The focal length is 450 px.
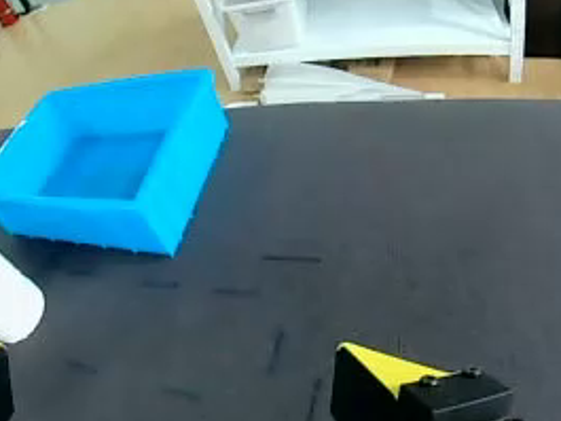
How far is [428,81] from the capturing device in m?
1.490

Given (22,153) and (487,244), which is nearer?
(487,244)

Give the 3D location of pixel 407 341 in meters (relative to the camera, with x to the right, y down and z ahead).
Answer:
(0.084, 0.083, 0.273)

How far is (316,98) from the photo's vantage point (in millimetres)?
1487

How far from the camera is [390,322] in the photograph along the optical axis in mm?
284

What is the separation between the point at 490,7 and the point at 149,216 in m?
1.670

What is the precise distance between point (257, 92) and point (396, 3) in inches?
26.63

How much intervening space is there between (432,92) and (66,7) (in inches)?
132.88

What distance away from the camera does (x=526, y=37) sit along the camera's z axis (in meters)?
1.354

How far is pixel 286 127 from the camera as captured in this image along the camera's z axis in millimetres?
427

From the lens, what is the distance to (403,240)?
322mm

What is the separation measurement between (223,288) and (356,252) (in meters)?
0.102

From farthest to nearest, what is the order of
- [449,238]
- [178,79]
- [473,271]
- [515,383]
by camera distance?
[178,79] → [449,238] → [473,271] → [515,383]

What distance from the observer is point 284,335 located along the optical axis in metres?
0.295

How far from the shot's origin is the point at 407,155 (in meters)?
0.372

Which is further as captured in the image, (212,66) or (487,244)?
(212,66)

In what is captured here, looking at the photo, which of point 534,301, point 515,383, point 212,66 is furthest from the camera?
point 212,66

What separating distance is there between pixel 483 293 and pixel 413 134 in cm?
16.2

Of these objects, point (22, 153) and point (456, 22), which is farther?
point (456, 22)

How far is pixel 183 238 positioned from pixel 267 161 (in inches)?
4.05

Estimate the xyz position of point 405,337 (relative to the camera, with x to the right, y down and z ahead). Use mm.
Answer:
(83, 81, 275)

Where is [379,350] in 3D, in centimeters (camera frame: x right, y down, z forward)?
(6.6, 8.9, 27.4)

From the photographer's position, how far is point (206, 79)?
15.37 inches
